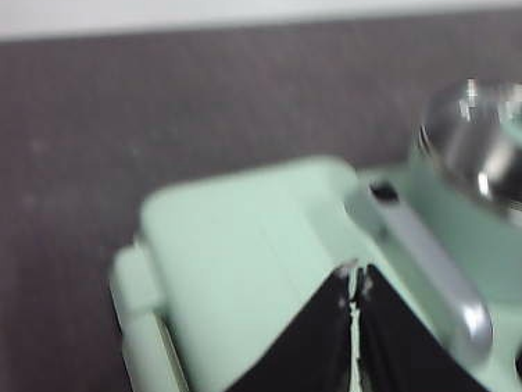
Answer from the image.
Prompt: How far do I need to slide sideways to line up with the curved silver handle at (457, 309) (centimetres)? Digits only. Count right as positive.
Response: +5.7

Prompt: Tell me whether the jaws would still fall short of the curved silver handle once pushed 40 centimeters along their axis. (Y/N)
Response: N

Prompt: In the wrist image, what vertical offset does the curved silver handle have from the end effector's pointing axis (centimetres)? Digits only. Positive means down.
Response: +14.7

